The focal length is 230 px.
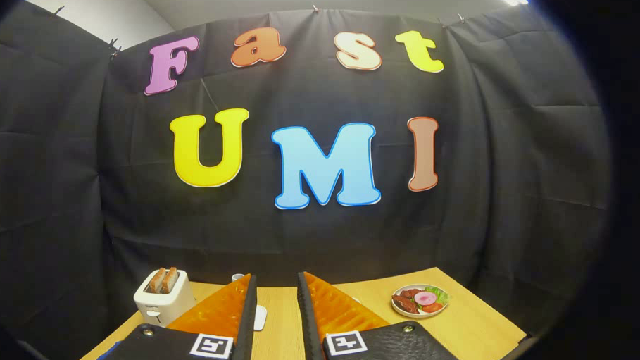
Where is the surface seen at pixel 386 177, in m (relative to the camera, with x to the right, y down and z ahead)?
(0.164, -0.008, 0.544)

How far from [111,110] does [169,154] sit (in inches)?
12.24

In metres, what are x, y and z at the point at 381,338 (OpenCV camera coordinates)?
(0.032, 0.078, 0.072)

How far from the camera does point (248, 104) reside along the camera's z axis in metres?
0.50

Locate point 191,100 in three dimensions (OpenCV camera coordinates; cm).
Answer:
(-32.2, -24.2, 48.7)

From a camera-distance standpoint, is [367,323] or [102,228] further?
[102,228]

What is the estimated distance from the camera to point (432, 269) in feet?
1.98

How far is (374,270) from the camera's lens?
1.822ft

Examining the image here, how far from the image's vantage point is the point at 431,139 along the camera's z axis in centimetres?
55.5

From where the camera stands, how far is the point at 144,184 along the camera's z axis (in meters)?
0.47

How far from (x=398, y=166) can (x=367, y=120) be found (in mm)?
152

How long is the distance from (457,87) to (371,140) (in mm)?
406

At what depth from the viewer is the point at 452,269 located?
0.60 m

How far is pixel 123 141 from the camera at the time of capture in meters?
0.46

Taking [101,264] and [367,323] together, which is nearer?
[367,323]

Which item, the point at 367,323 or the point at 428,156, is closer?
the point at 367,323

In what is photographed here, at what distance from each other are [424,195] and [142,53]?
1.00 metres

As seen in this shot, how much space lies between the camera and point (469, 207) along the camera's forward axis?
0.59 metres

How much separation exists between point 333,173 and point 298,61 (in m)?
0.34

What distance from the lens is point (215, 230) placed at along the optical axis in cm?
50.2

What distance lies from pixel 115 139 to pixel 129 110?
111mm
